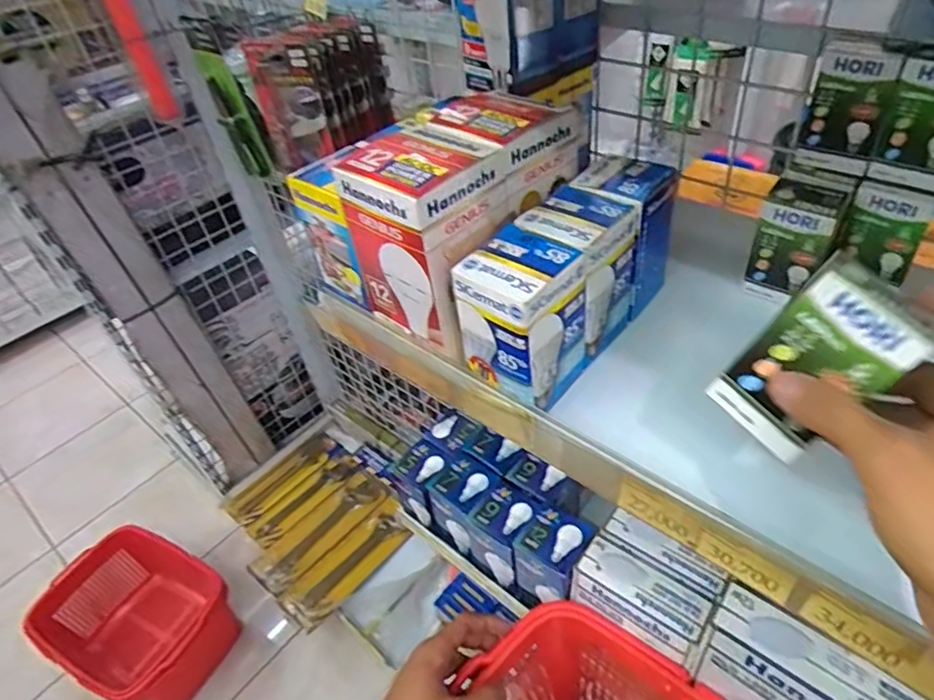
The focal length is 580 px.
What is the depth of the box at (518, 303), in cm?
39.2
